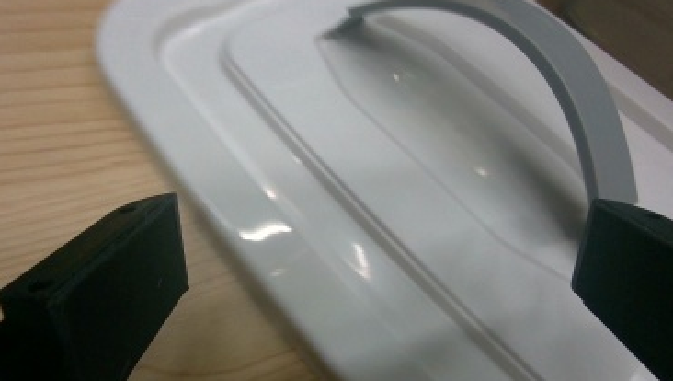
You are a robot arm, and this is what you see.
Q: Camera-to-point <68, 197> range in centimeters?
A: 12.2 centimetres
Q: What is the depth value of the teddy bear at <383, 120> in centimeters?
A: not in frame
